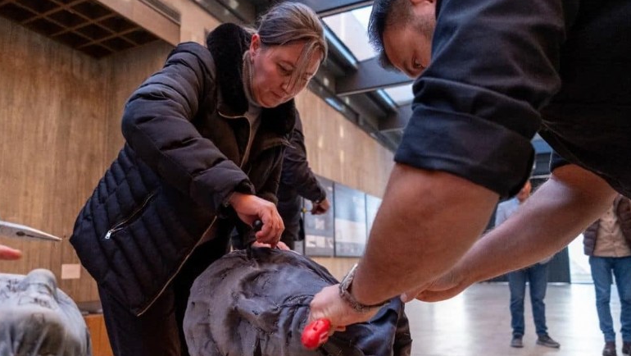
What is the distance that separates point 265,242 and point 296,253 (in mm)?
83

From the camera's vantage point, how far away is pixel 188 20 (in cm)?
508

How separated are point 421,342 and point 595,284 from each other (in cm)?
142

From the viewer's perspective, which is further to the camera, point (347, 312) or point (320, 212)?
point (320, 212)

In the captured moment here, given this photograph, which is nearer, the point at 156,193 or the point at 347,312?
the point at 347,312

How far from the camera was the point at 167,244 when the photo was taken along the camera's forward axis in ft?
4.55

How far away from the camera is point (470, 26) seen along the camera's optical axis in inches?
23.2

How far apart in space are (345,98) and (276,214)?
8.50 meters

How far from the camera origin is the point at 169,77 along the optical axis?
4.55 feet

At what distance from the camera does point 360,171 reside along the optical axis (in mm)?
10368

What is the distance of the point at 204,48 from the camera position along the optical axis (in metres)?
1.57

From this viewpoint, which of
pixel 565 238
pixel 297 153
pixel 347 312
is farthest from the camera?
pixel 297 153

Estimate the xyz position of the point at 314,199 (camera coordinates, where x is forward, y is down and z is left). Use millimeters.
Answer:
(3235, 131, 7)

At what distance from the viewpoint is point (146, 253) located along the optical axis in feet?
4.59

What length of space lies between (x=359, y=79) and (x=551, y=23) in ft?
27.9

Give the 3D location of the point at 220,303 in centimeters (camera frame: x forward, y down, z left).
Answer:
(107, 25, 19)

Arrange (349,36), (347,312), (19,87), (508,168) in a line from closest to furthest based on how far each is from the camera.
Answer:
1. (508,168)
2. (347,312)
3. (19,87)
4. (349,36)

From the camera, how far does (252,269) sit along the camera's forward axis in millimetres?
1138

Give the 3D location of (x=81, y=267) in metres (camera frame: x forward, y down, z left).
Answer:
(4.58, 0.77, 2.00)

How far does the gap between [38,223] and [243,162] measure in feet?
11.1

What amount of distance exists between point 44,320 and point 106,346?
3.62 meters

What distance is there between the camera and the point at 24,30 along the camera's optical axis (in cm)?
430

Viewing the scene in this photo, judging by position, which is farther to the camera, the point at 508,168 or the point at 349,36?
the point at 349,36
